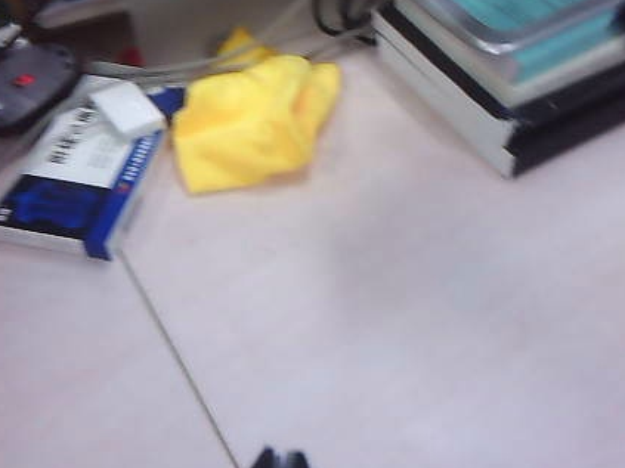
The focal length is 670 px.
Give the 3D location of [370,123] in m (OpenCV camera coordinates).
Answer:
(0.056, -0.107, 0.640)

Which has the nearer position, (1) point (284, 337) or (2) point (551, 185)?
(1) point (284, 337)

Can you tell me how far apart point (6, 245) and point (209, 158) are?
0.172 meters

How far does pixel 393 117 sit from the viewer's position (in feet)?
2.121

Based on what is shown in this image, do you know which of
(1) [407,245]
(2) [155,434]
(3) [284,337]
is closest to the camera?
(2) [155,434]

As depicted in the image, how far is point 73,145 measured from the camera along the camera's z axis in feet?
1.919

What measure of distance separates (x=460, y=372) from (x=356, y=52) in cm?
37.6

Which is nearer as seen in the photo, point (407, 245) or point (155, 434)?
point (155, 434)

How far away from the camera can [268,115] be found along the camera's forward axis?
0.578 meters

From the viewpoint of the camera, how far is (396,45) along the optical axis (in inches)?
25.99

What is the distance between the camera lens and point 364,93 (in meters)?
0.668

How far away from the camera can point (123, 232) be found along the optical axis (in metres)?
0.555

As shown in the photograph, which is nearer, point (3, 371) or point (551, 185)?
point (3, 371)

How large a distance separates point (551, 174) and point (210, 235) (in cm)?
31.0

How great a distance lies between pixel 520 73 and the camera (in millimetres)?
559

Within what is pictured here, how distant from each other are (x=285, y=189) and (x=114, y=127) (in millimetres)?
157

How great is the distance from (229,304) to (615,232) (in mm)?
328

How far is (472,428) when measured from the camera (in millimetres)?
458

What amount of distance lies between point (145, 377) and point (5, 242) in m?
0.173

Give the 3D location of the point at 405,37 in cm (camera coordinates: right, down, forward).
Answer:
(9.1, -19.2, 64.2)

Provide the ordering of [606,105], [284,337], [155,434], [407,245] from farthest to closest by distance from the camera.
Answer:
[606,105]
[407,245]
[284,337]
[155,434]

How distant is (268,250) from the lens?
0.549 meters

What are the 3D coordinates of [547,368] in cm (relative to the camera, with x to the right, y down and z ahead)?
(17.0, 9.7, 48.5)
